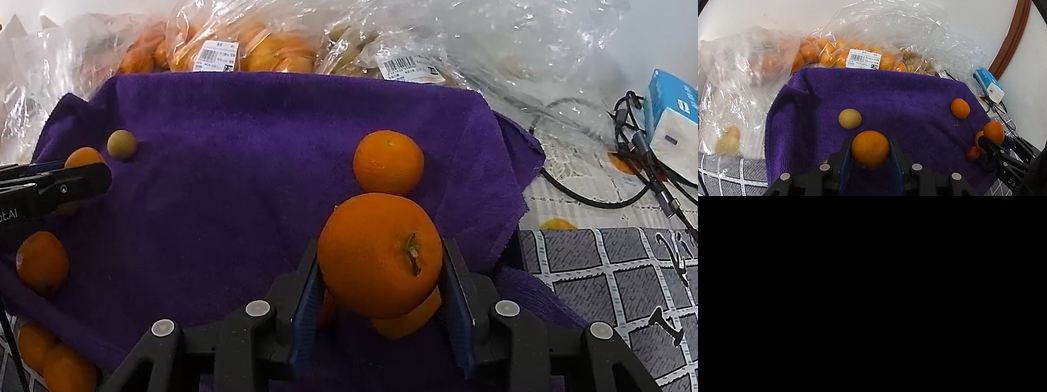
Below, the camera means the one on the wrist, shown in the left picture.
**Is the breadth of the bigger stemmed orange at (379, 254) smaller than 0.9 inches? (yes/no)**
No

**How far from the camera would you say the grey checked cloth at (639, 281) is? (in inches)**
5.5 inches

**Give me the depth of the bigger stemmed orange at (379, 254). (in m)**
0.093 meters

